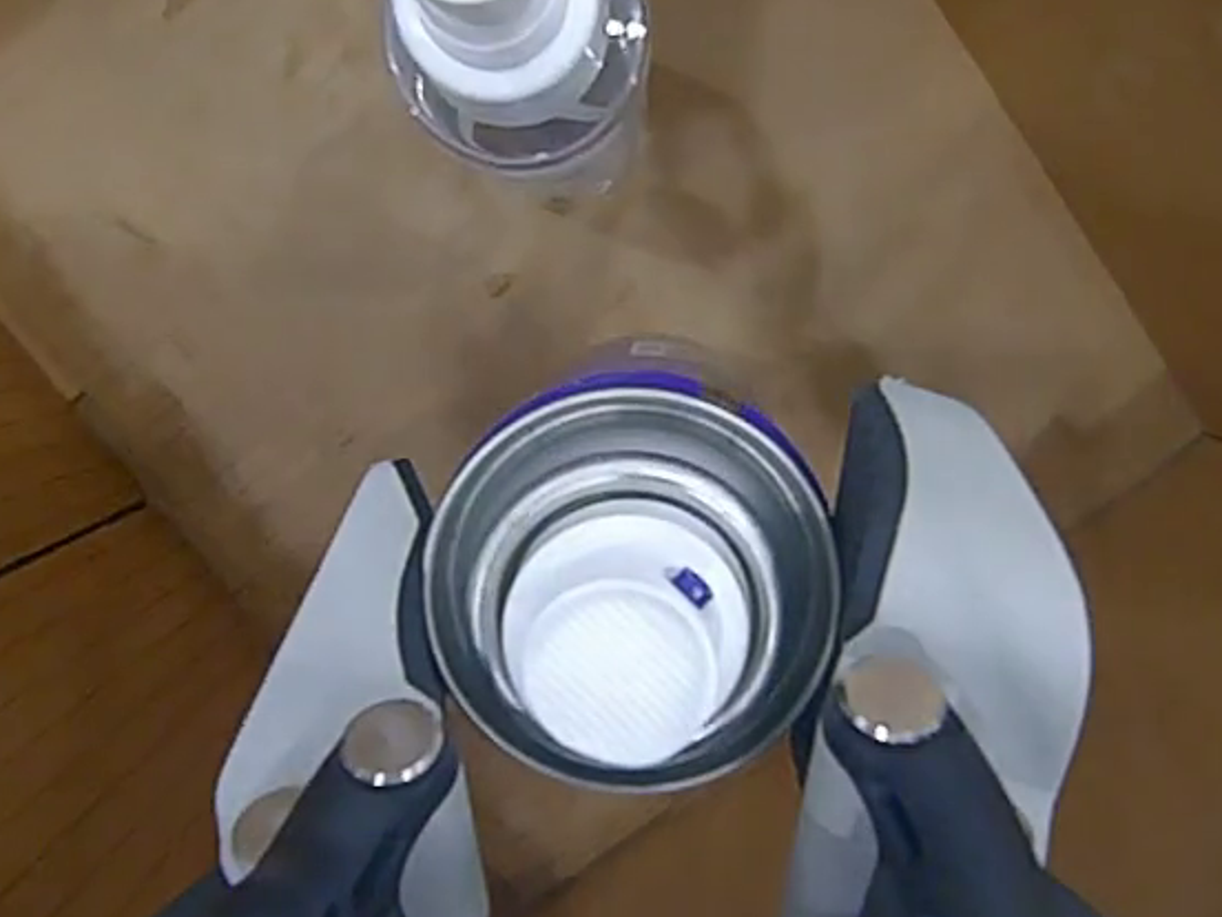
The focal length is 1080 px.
How wide should I open the fingers to get around the white cap at x=623, y=621, in metres? Answer in a sentence.
The span of the white cap at x=623, y=621 from edge to edge is 0.023 meters.

What's the length of the vector from the white cap at x=623, y=621 to the bottle at x=514, y=12, in metres? Answer in a sentence.
As the crow flies, the white cap at x=623, y=621 to the bottle at x=514, y=12 is 0.066 meters.

what is distance of the bottle at x=514, y=12 to the camera
(in metres) Answer in a sentence.
Measured from the camera, the bottle at x=514, y=12 is 0.115 meters away.

Tell me how far into the scene the white cap at x=623, y=621 sits, measured from the camera. (in metres) Answer in a sentence.
The estimated depth of the white cap at x=623, y=621 from the camera is 0.096 meters.

